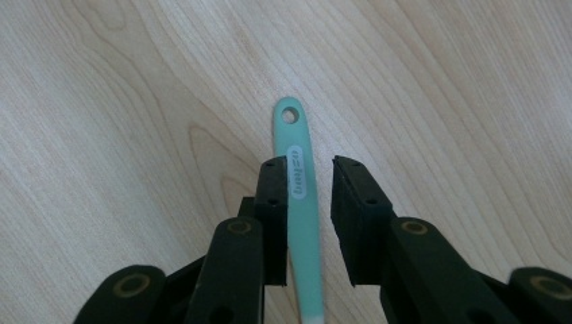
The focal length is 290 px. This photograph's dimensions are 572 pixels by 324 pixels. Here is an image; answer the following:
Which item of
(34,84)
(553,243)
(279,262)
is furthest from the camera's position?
(553,243)

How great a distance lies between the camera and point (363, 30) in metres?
0.145

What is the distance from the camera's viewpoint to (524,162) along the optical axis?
157 millimetres

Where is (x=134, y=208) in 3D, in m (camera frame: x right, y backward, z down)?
(-0.073, -0.141, 0.023)

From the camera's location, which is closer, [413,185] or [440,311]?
[440,311]

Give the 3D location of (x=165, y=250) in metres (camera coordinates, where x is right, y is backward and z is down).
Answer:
(-0.059, -0.143, 0.044)

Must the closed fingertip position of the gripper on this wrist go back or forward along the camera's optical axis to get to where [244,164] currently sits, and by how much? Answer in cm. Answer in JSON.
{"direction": "forward", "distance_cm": 3.2}

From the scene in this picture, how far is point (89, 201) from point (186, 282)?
103 mm

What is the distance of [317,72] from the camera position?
0.145 meters

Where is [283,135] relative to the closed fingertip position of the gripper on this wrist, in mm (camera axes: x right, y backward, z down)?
(-10, -31, -19)

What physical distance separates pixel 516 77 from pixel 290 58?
0.394 ft

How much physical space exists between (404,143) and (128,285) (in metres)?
0.136

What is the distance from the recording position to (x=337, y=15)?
0.144 m

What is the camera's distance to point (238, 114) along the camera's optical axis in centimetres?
14.2

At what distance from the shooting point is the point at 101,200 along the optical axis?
13.9 cm

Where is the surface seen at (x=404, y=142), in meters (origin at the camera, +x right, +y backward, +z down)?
(0.061, -0.151, -0.010)

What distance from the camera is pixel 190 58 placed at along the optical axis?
0.455 ft

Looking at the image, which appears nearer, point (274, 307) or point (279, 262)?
point (279, 262)

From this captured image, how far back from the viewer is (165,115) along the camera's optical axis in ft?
0.457

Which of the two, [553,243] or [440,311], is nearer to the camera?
[440,311]

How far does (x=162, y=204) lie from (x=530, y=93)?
0.653 ft

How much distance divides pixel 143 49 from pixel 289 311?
149mm

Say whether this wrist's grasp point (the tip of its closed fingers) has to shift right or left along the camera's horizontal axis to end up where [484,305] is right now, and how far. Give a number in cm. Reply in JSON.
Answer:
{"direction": "right", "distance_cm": 2.4}

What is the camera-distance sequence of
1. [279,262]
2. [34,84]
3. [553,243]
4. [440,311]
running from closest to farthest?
[440,311], [279,262], [34,84], [553,243]

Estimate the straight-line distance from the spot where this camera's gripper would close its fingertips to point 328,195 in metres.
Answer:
0.041

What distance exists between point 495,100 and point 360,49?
0.255 feet

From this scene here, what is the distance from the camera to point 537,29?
15.3 cm
